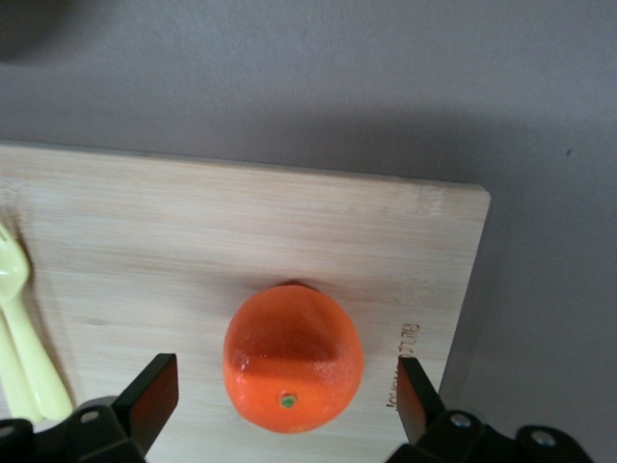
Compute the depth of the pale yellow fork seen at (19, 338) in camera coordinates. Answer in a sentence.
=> The pale yellow fork seen at (19, 338) lies at roughly 235 mm from the camera.
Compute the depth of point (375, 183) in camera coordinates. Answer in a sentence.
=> Point (375, 183) lies at roughly 195 mm from the camera.
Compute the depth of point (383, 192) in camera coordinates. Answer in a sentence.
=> Point (383, 192) lies at roughly 196 mm from the camera.
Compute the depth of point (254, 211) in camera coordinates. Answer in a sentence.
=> Point (254, 211) lies at roughly 204 mm from the camera.
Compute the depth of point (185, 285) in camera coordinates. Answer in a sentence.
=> Point (185, 285) lies at roughly 223 mm from the camera.
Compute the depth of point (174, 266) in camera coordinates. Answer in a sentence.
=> Point (174, 266) lies at roughly 218 mm from the camera.
